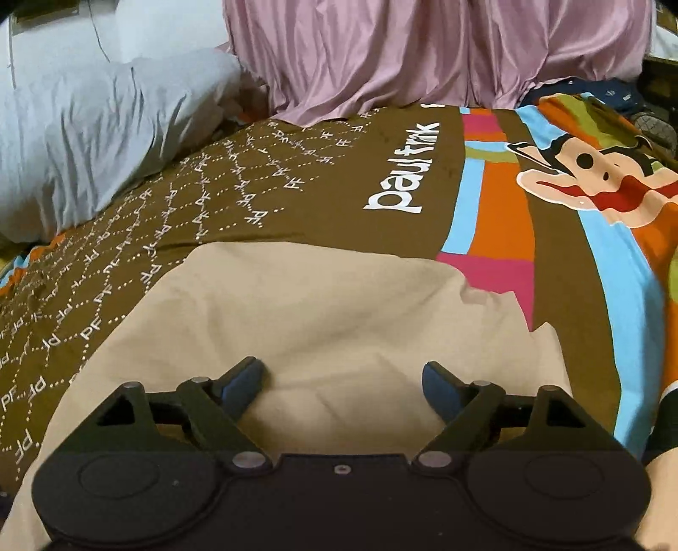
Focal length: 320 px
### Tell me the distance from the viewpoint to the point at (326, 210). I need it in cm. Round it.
about 37 centimeters

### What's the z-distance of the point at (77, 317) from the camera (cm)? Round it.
about 28 centimeters

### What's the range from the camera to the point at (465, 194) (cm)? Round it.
about 35 centimeters

